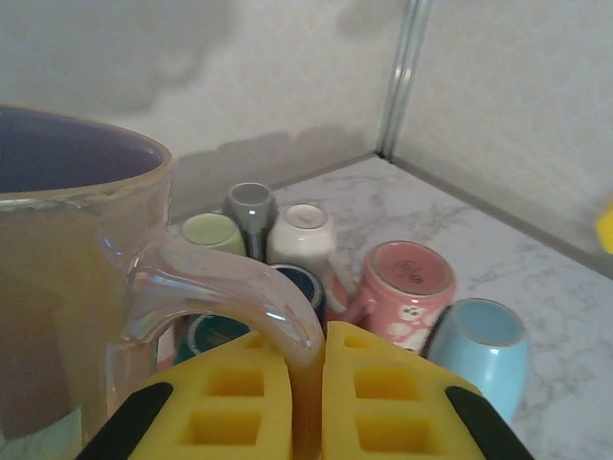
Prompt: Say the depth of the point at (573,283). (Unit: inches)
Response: 20.9 in.

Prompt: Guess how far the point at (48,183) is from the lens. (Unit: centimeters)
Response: 11.0 cm.

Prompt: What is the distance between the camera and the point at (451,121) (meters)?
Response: 0.736 m.

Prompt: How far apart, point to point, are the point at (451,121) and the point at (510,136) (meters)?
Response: 0.118 m.

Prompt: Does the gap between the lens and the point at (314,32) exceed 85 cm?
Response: No.

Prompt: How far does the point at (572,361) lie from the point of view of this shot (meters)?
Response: 0.419 m.

